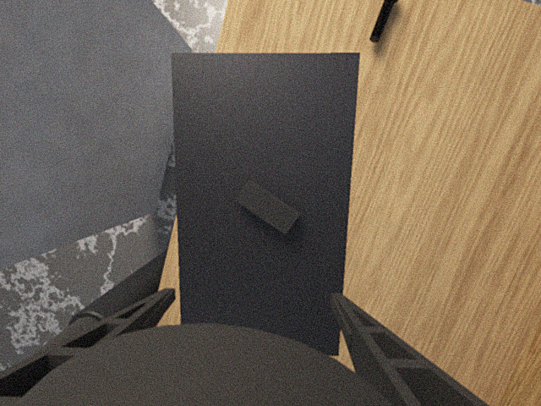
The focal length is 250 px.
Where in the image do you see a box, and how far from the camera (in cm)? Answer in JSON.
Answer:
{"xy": [267, 206], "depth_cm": 42.6}

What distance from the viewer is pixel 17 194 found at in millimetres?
530

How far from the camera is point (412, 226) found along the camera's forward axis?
44.0 centimetres

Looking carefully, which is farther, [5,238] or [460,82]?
[5,238]

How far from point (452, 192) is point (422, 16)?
0.281 meters

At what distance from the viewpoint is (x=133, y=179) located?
3.064 feet

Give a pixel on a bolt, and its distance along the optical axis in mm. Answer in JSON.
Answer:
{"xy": [381, 20], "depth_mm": 377}

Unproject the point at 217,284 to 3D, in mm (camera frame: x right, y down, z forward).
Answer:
(-100, 154, 479)

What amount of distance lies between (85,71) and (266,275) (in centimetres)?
63.4

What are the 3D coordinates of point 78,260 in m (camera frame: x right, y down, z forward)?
(-0.947, 0.281, 1.252)

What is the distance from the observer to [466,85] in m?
0.401

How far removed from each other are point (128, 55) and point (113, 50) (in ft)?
0.205

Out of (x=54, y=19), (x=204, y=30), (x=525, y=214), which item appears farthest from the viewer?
(x=204, y=30)

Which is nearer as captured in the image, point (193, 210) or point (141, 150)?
point (193, 210)

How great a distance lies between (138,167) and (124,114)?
21.3 centimetres

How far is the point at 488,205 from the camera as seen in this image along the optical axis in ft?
1.399

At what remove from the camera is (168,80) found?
964mm

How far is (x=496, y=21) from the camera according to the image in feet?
1.263

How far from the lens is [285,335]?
48.6 centimetres
